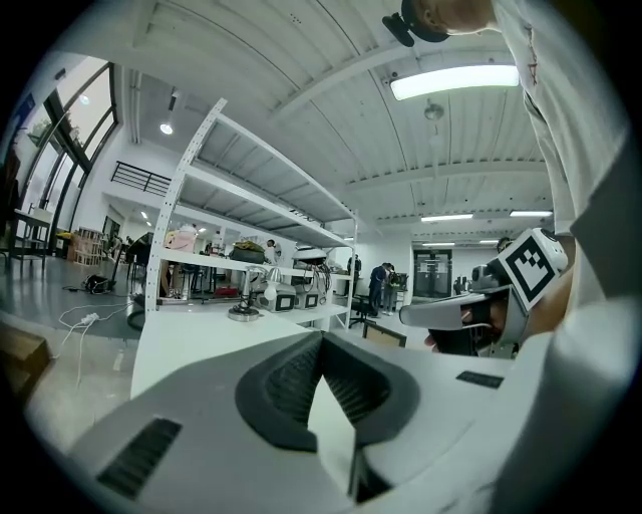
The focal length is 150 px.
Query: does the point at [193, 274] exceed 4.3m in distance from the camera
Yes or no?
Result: no
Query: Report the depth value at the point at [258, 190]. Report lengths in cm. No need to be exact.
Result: 149cm
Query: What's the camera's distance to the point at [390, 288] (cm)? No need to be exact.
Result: 411cm
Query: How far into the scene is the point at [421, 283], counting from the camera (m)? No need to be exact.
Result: 5.26m
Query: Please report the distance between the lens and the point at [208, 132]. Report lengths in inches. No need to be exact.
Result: 28in
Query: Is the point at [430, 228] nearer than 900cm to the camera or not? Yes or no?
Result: yes
